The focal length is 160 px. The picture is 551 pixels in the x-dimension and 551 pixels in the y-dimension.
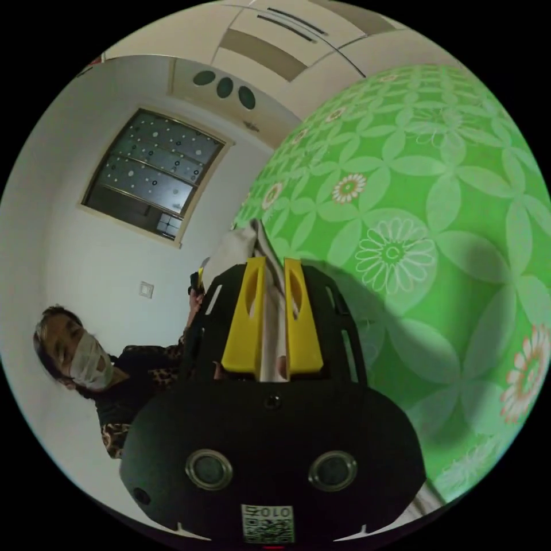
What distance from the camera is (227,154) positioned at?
1.555 metres

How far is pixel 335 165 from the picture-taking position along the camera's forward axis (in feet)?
0.657

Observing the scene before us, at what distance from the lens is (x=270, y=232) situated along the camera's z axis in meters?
0.301

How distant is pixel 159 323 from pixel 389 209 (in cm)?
230.0

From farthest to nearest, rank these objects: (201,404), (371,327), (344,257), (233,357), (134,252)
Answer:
(134,252)
(344,257)
(371,327)
(233,357)
(201,404)

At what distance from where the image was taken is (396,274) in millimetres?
103

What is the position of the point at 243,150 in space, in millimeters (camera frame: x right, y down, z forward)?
(-431, -1660, 1618)

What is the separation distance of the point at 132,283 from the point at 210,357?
2119mm

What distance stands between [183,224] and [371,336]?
1.978 metres

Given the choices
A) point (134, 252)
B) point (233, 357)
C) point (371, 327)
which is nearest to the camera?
point (233, 357)

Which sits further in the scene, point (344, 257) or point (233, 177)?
point (233, 177)

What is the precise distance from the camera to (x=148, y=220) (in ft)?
4.457

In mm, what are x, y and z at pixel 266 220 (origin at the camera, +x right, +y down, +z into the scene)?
(-23, -130, 333)

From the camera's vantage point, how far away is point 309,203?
0.226 meters

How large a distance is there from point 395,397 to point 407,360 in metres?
0.027

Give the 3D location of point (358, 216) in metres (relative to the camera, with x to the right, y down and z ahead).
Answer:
(0.085, -0.067, 0.148)

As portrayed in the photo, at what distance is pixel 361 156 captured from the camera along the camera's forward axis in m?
0.161

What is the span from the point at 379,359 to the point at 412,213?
0.120 metres

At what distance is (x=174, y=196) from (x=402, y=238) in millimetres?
2052

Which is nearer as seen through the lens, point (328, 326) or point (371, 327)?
point (328, 326)

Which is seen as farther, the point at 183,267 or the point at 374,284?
the point at 183,267

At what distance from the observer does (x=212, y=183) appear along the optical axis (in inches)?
63.01

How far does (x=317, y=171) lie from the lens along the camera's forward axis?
235 mm
